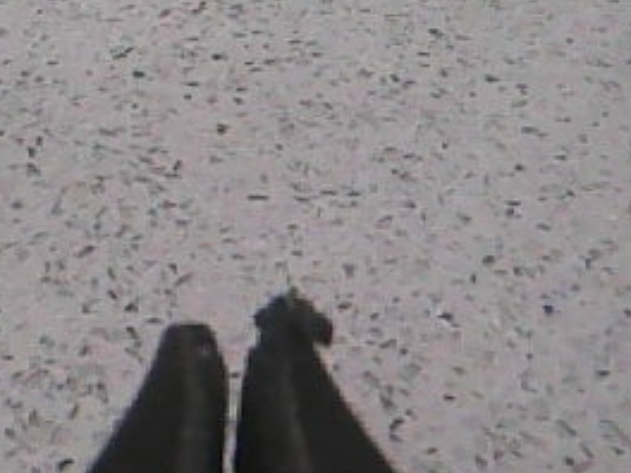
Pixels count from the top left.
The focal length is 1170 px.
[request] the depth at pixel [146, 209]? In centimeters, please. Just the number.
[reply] 19.7
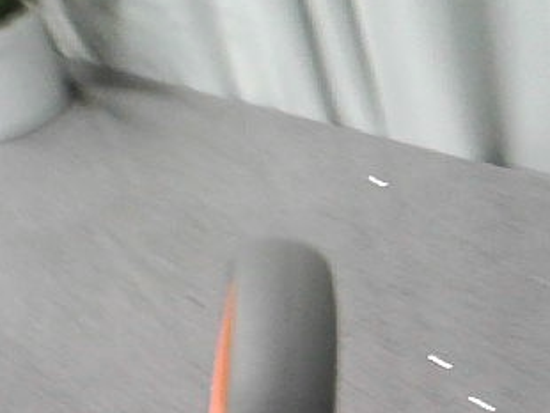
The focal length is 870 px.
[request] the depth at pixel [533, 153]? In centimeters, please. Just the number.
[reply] 70.3
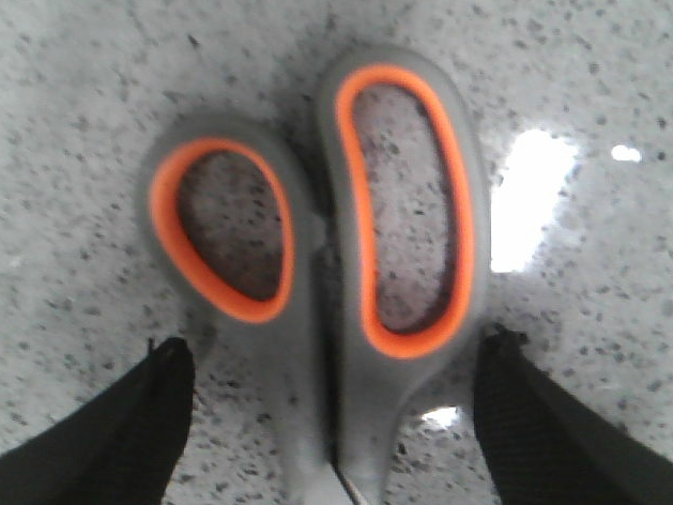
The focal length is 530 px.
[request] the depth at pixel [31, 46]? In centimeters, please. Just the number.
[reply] 12.7
